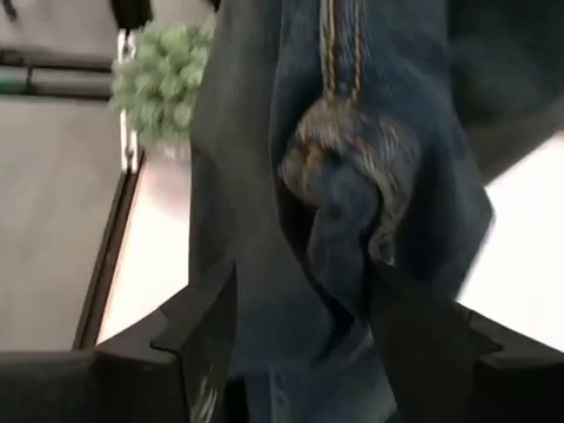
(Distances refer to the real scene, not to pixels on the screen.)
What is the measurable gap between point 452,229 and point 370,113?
0.042 m

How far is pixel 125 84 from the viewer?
1.205 feet

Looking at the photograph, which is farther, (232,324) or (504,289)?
(504,289)

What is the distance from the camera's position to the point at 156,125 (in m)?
0.386

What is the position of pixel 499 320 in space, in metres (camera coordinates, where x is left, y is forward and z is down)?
(-0.220, 0.392, 0.110)

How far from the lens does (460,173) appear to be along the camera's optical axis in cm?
10.5

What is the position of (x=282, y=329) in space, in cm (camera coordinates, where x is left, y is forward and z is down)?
(0.0, 13.3, 4.1)

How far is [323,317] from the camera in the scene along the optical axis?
12.1 centimetres

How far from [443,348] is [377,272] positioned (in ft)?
0.102

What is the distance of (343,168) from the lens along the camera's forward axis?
9.3 centimetres

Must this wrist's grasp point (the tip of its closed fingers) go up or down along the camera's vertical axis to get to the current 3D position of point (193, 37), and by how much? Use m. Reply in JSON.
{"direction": "up", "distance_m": 0.191}

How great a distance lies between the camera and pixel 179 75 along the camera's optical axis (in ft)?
1.223

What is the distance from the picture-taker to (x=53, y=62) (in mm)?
538

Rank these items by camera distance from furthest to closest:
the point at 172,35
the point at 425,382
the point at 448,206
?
the point at 172,35 > the point at 448,206 > the point at 425,382

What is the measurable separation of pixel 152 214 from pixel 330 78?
367 millimetres

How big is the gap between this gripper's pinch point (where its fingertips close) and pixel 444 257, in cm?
4.2

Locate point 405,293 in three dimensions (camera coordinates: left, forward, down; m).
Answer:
(-0.027, 0.083, 0.018)

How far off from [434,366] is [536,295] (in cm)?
42.1

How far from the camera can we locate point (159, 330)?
6.5cm

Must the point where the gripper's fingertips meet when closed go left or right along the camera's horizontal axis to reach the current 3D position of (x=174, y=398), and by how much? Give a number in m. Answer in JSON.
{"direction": "left", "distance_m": 0.022}

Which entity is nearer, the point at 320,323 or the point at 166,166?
the point at 320,323

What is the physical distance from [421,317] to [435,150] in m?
0.046

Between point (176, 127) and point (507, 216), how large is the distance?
39.7 cm

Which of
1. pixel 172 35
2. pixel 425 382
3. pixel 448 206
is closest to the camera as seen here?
pixel 425 382

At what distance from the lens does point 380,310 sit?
3.75 inches

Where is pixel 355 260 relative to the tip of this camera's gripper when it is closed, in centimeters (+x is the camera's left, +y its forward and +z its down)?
(-1.3, -0.9, -0.6)

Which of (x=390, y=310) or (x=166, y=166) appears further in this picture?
(x=166, y=166)
